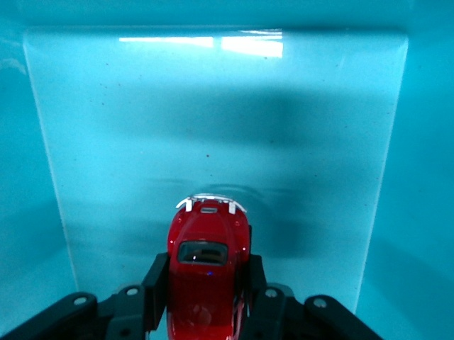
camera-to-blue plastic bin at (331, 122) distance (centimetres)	16.6
